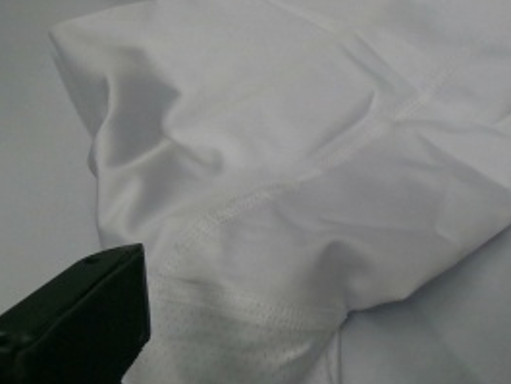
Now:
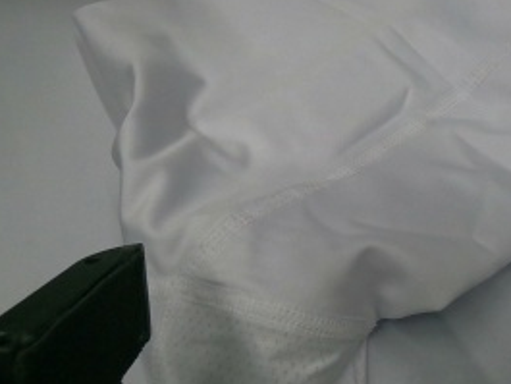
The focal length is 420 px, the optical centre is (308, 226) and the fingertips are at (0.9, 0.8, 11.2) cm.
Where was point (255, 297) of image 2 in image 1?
[228, 293]
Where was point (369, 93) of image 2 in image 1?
[336, 98]
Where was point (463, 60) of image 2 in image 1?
[425, 65]
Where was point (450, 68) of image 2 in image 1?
[413, 72]
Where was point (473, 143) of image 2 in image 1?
[435, 142]
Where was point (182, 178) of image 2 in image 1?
[156, 184]
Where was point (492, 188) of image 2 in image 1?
[454, 183]
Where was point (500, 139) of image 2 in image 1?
[460, 138]
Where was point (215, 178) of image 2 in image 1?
[188, 183]
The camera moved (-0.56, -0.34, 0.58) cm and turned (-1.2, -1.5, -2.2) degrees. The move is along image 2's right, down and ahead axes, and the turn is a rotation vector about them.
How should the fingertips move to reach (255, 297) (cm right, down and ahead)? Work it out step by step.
Same point in image 1: (228, 293)
Lens distortion: small
With the camera's turn undone = (228, 293) rotated by (1.2, 1.5, 2.2) degrees = (237, 281)
Disparity in x = 237 − 255 = -18 px
Pixels from centre = 237 − 308 = -71 px
Depth = (focal length × move right − pixels from centre × move ahead) / disparity = (420 × (-0.56) − (-71) × 0.58) / (-18) = (-235.2 − (-41.18)) / (-18) = -194.02 / (-18) = 10.8 cm
Right of the camera = (x − centre x) × depth / focal length = (255 − 308) × 10.8 / 420 = -1.4 cm
Down from the camera = (y − centre y) × depth / focal length = (297 − 226) × 10.8 / 420 = 1.8 cm
Offset = (right, down, depth) − fingertips = (-1.4, 1.8, 10.8) − (0.9, 0.8, 11.2) = (-2.3, 1.0, -0.4) cm
Would the fingertips close on that exact spot? maybe
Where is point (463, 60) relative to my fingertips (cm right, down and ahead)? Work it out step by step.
Same point in image 1: (425, 65)
Lens distortion: small
With the camera's turn undone = (425, 65) rotated by (1.2, 1.5, 2.2) degrees = (444, 58)
Disparity in x = 444 − 463 = -19 px
Pixels from centre = 444 − 308 = 136 px
Depth = (focal length × move right − pixels from centre × move ahead) / disparity = (420 × (-0.56) − 136 × 0.58) / (-19) = (-235.2 − 78.88) / (-19) = -314.08 / (-19) = 16.5 cm
Right of the camera = (x − centre x) × depth / focal length = (463 − 308) × 16.5 / 420 = 6.1 cm
Down from the camera = (y − centre y) × depth / focal length = (60 − 226) × 16.5 / 420 = -6.5 cm
Offset = (right, down, depth) − fingertips = (6.1, -6.5, 16.5) − (0.9, 0.8, 11.2) = (5.2, -7.3, 5.3) cm
Would the fingertips close on that exact spot? no
